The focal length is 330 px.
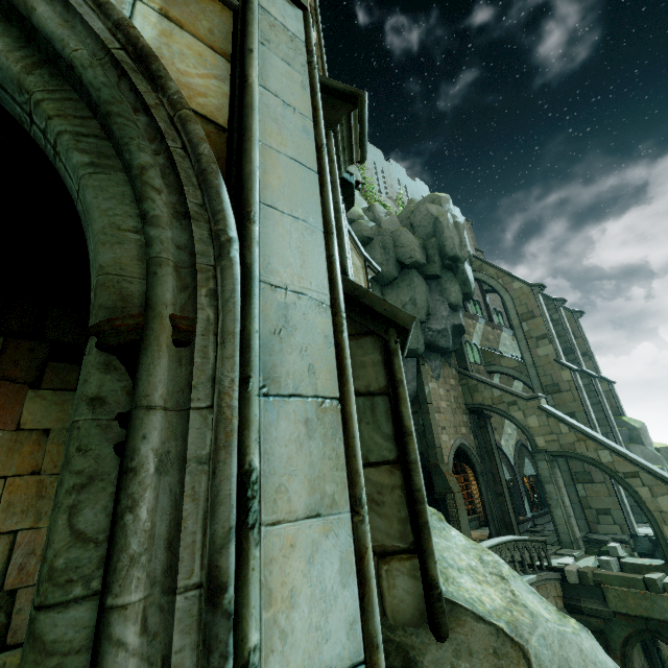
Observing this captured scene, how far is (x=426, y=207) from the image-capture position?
2350 centimetres

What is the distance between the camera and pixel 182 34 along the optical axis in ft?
6.61

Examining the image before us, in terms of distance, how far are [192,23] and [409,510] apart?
335cm

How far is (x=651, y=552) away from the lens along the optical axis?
16969 mm

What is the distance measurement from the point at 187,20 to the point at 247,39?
1.22ft

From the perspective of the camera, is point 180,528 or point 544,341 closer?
point 180,528

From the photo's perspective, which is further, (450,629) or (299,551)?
(450,629)

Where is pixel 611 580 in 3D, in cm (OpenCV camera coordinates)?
(1019, 908, 1228)

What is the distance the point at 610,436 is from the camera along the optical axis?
74.1ft

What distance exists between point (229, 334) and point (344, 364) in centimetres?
58

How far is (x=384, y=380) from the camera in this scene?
237 cm

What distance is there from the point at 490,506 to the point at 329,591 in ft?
74.6

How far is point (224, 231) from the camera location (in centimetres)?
153

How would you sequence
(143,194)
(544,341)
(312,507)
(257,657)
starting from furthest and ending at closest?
(544,341)
(143,194)
(312,507)
(257,657)

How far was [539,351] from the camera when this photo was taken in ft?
75.8

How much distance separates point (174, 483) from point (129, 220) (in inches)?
47.7

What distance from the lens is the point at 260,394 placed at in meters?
1.34

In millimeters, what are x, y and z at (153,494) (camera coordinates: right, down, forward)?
(-589, 524, 1093)

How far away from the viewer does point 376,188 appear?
28.0m

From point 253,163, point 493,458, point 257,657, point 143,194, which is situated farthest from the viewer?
point 493,458

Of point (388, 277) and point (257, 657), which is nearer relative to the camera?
point (257, 657)

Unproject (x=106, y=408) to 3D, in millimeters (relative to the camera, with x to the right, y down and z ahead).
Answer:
(-860, 283, 1265)

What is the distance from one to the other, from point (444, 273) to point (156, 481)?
2268 cm
